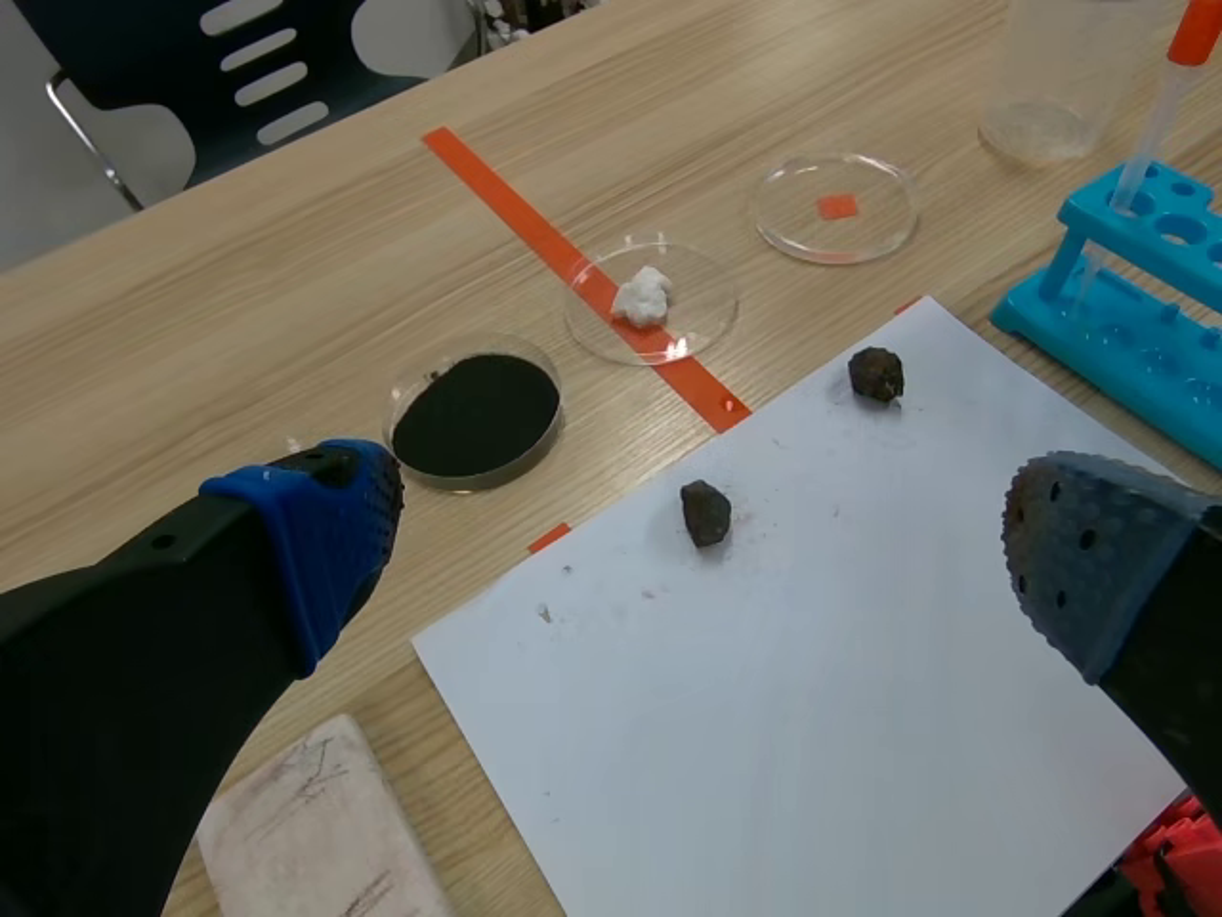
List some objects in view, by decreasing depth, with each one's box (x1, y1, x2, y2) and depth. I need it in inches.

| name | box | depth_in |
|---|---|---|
| black chair | [15, 0, 424, 210] | 39.1 |
| clear petri dish | [752, 153, 918, 264] | 16.8 |
| clear petri dish | [563, 233, 739, 365] | 15.7 |
| clear plastic cup | [980, 0, 1159, 164] | 15.6 |
| white cotton ball | [613, 267, 672, 329] | 15.1 |
| clear petri dish | [382, 334, 563, 493] | 14.4 |
| black powder | [391, 353, 559, 478] | 14.4 |
| dark brown rock | [848, 348, 905, 403] | 13.3 |
| blue test tube rack | [993, 162, 1222, 468] | 13.0 |
| dark brown rock | [680, 480, 731, 548] | 12.0 |
| white paper sheet | [414, 300, 1182, 917] | 11.2 |

